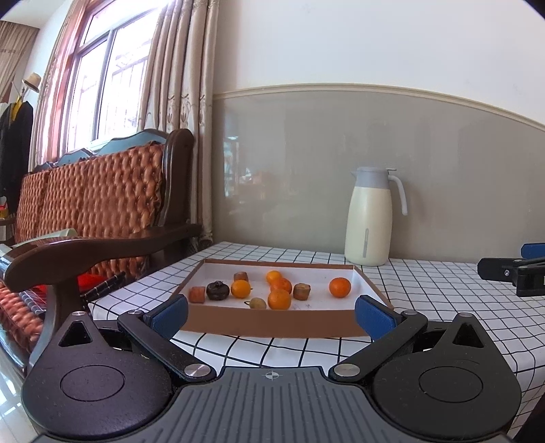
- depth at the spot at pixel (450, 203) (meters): 0.688
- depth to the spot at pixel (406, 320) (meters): 0.085
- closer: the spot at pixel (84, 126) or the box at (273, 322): box at (273, 322)
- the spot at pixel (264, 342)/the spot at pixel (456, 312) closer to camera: spot at pixel (264, 342)
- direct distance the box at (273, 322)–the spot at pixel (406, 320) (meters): 0.268
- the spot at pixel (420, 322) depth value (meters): 0.082
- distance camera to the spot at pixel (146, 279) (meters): 0.508
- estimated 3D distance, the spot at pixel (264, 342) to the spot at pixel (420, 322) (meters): 0.280
